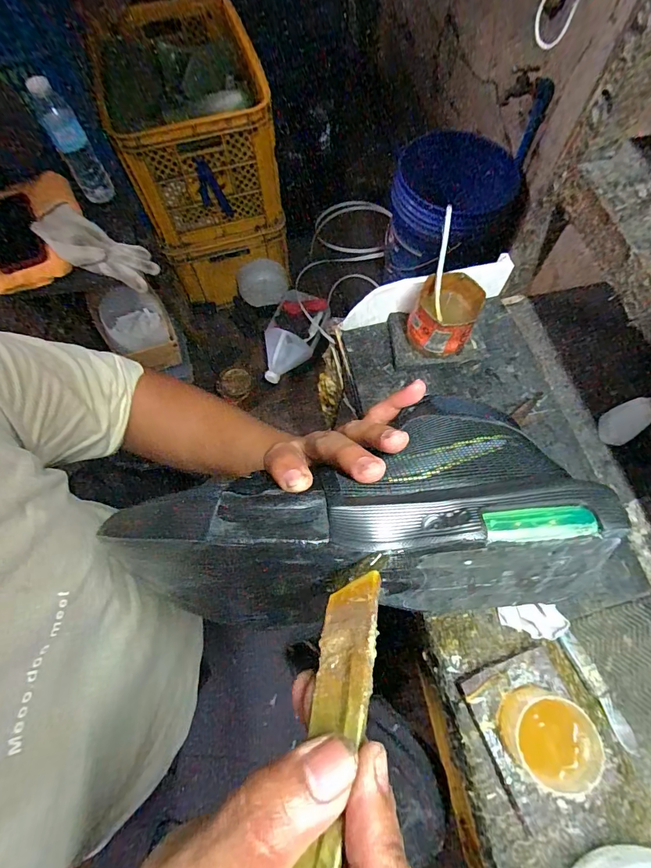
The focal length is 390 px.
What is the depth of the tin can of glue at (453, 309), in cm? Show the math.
Endpoints: (464, 273), (425, 355)
True span ≈ 11.7 cm
Span in pixels = √((464 − 425)² + (355 − 273)²) = 91 px
Distance from the camera = focal length × true span ÷ span in pixels = 390 × 11.7 ÷ 91 = 50.1 cm
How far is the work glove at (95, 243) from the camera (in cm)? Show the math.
Endpoints: (32, 223), (148, 291)
True span ≈ 24.3 cm
Span in pixels = √((148 − 32)² + (291 − 223)²) = 134 px
Distance from the camera = focal length × true span ÷ span in pixels = 390 × 24.3 ÷ 134 = 70.7 cm
